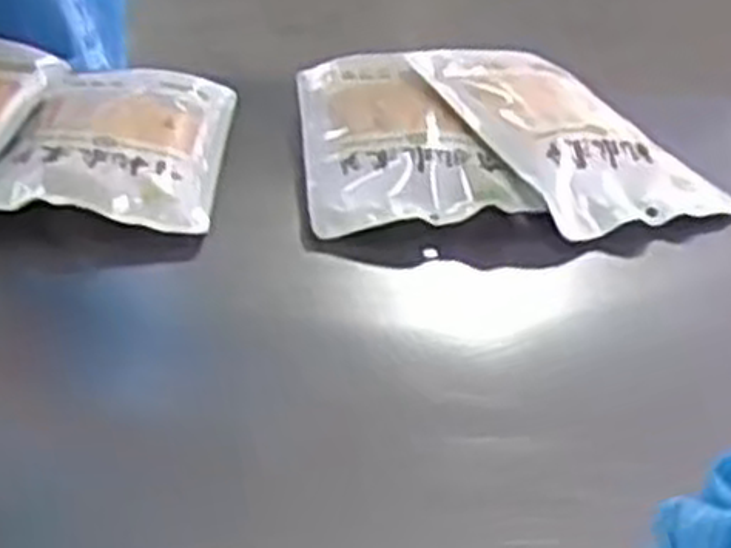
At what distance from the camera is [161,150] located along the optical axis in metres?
0.84

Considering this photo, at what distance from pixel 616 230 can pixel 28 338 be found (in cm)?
63.6

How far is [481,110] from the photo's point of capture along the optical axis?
0.90 m

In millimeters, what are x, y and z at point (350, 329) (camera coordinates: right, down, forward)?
(-17, 63, 1298)

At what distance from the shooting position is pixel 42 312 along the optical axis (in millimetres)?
1142

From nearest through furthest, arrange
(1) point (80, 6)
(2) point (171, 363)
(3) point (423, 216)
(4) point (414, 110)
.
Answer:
(3) point (423, 216) → (4) point (414, 110) → (1) point (80, 6) → (2) point (171, 363)

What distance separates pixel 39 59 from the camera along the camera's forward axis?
0.93m

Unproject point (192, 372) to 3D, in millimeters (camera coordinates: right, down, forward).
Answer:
(-190, 108, 1260)

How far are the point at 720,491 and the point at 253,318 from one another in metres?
0.97

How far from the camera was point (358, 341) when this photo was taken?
131.3 cm

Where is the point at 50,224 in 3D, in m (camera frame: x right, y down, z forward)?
(-0.205, -0.032, 0.752)

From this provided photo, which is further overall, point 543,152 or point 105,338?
point 105,338

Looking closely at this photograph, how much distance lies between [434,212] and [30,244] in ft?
0.88

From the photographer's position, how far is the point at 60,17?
3.538 feet

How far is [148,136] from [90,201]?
4.06 inches

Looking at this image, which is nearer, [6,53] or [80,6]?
[6,53]

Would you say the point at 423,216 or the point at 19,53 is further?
the point at 19,53

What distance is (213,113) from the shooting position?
92.8 cm

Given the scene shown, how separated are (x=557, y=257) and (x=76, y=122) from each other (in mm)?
359

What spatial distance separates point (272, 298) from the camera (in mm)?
1244

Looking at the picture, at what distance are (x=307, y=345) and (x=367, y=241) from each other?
54.0cm

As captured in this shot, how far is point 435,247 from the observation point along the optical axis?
775 mm

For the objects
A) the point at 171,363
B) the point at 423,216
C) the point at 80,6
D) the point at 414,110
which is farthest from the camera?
the point at 171,363
